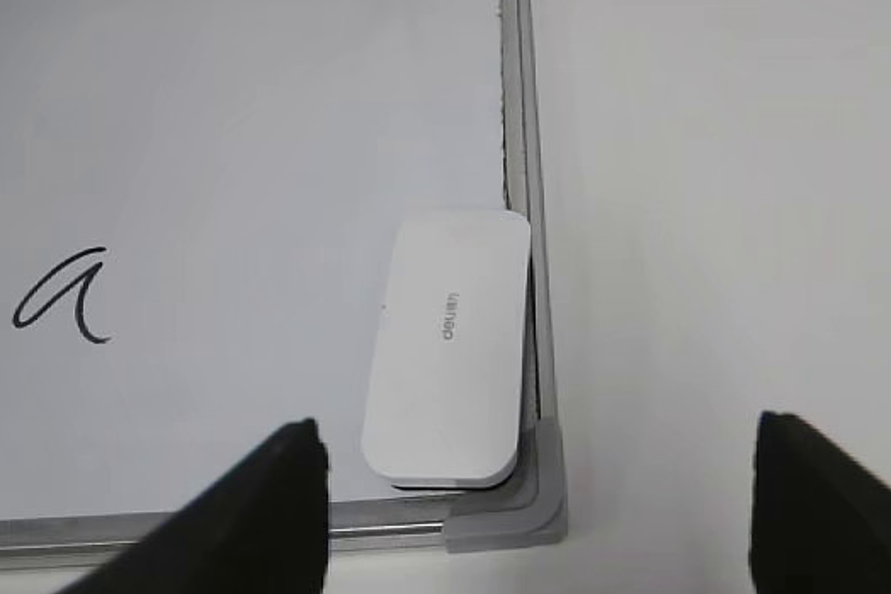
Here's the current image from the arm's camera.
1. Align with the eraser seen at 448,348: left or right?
left
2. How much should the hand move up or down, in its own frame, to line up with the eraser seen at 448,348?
Down 3.5in
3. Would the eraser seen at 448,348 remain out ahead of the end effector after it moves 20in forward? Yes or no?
No
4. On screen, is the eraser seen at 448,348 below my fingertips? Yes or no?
No
